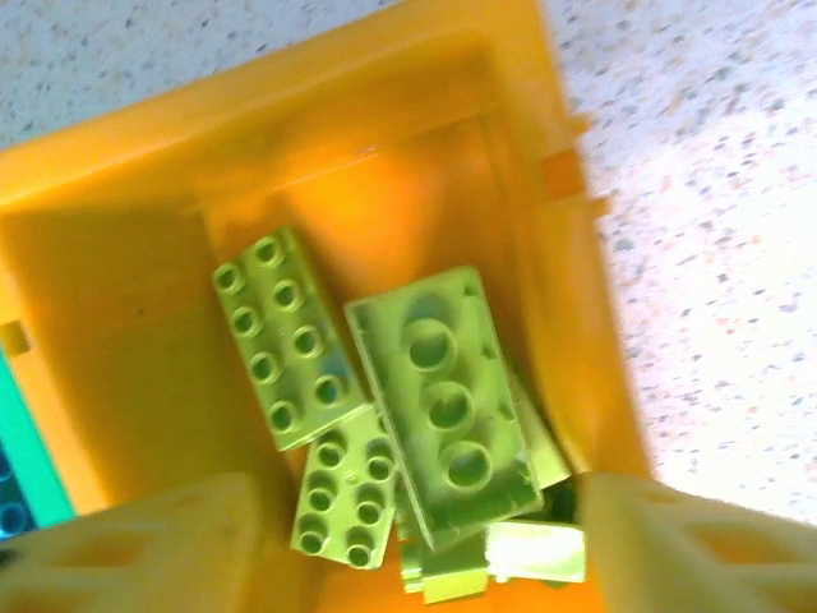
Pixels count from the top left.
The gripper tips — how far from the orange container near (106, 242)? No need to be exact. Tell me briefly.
Straight-line range from the fingertips to the orange container near (106, 242): 10 centimetres.

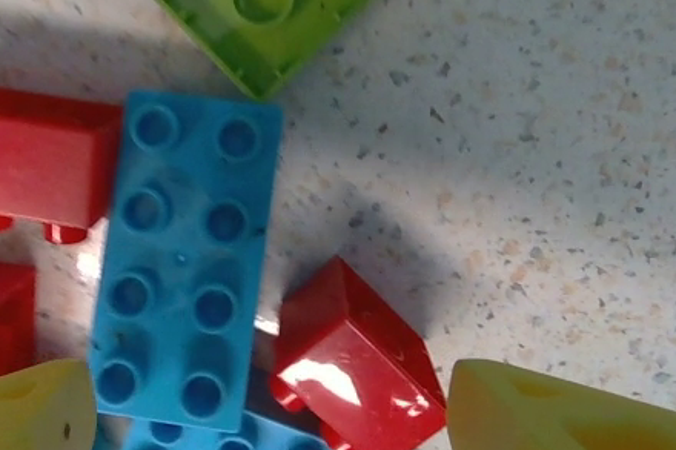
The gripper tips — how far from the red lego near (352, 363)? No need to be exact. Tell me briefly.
Straight-line range from the fingertips to the red lego near (352, 363): 3 centimetres.

